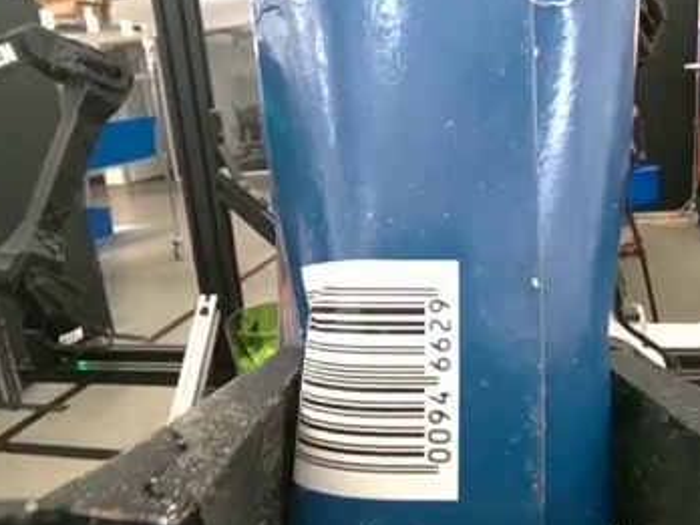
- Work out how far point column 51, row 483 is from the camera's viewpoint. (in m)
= 2.190
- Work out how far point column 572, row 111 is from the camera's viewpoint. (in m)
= 0.080
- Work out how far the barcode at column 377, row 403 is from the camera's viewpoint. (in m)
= 0.082
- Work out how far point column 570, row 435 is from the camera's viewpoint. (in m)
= 0.083
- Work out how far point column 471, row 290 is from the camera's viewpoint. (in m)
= 0.081
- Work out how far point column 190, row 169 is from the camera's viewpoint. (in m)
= 0.667
